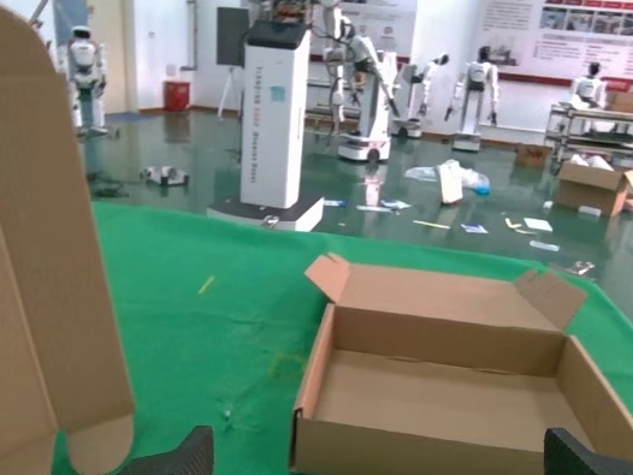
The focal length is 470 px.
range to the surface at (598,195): 142 in
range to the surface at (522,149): 202 in
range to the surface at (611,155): 180 in
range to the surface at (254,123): 95 in
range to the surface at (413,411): 16 in
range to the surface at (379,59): 177 in
